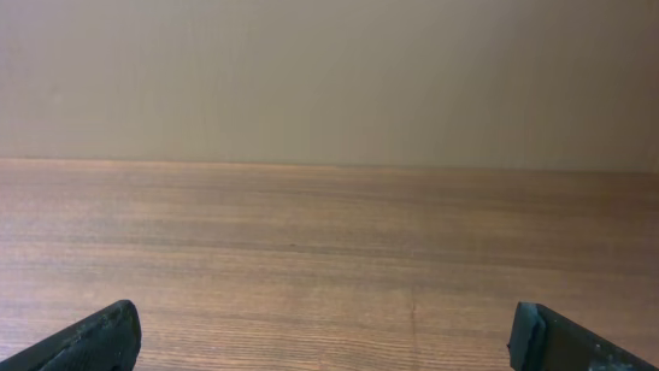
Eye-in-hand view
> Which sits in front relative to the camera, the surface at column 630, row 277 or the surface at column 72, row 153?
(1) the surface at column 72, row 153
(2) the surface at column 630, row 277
2
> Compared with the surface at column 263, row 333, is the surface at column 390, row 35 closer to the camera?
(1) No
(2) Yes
1
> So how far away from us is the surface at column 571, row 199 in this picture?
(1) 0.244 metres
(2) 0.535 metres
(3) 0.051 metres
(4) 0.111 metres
2
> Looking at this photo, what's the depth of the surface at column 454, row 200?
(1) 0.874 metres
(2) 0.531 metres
2
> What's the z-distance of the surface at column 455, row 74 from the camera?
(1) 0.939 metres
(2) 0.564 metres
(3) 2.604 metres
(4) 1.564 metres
2
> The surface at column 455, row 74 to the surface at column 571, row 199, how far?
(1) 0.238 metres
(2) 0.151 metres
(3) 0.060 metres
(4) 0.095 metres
1
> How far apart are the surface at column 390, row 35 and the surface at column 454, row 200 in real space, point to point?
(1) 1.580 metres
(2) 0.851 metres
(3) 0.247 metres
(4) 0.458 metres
3
